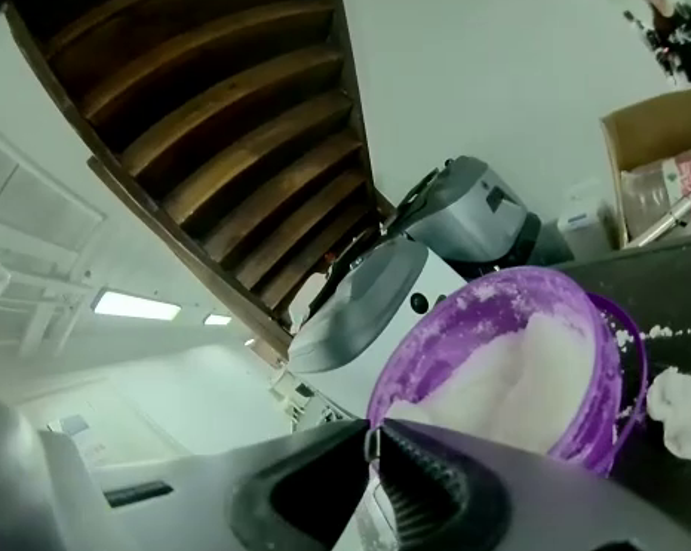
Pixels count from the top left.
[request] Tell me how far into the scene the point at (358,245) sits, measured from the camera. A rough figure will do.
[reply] 0.58 meters
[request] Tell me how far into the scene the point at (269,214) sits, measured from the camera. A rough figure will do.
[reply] 1.20 meters
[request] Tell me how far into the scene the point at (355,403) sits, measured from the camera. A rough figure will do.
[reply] 0.50 meters
